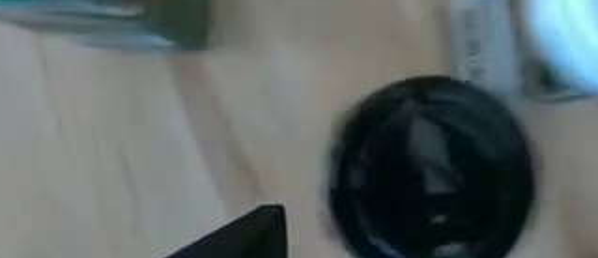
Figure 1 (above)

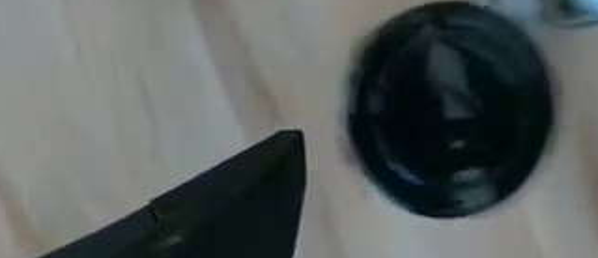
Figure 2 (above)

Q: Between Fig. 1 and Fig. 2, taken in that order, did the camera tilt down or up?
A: down
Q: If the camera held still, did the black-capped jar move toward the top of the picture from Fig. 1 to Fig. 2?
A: yes
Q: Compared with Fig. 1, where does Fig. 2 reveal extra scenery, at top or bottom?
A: bottom
